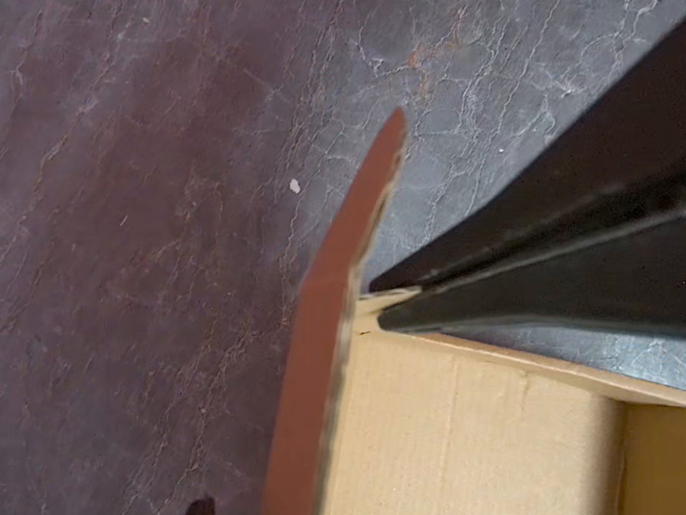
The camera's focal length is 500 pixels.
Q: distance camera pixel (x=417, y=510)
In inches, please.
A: 10.4
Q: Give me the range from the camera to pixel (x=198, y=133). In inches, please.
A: 10.9
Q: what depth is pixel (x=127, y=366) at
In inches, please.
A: 10.3
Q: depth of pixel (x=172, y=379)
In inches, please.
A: 10.4
